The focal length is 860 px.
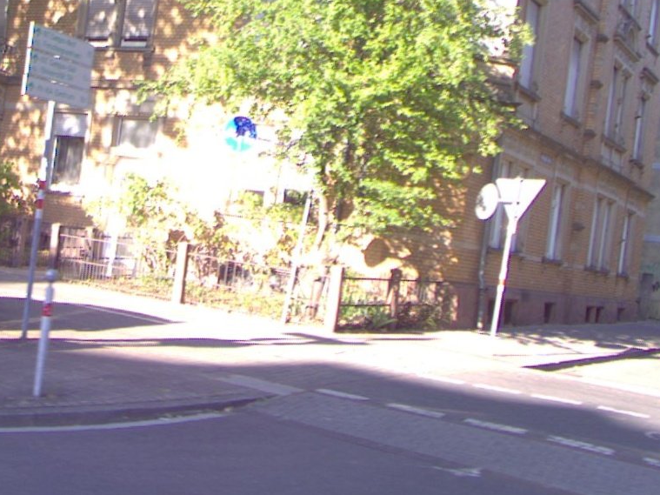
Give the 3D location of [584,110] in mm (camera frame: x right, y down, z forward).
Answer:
(6510, -3454, 24015)

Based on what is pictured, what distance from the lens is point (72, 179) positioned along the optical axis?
69.2 ft

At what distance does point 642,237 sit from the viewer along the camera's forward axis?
31.1m

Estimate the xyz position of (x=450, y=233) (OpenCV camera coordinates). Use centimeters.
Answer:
(235, -28, 1796)

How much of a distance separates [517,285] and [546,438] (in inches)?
531

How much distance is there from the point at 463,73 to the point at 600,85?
12229mm

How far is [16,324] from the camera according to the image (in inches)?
405

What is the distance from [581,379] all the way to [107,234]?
29.4 feet

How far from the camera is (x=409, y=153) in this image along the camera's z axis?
48.5 ft

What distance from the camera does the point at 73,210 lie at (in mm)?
20349

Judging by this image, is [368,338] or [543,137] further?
[543,137]

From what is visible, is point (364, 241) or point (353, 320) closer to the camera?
point (353, 320)

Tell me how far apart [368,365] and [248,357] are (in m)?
1.65

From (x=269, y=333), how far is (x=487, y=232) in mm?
7047

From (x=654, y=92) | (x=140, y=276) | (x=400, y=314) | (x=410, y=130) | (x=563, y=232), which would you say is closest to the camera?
(x=410, y=130)

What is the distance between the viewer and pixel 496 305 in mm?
20123

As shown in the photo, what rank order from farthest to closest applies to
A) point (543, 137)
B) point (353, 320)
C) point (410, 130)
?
point (543, 137), point (353, 320), point (410, 130)

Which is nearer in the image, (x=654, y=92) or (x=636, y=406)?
(x=636, y=406)

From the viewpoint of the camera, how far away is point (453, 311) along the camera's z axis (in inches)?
704

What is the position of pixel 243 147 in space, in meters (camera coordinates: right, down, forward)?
(-1.44, -1.60, 14.23)

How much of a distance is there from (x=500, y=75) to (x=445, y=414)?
34.4 feet

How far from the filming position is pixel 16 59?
837 inches

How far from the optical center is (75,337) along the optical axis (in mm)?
9912
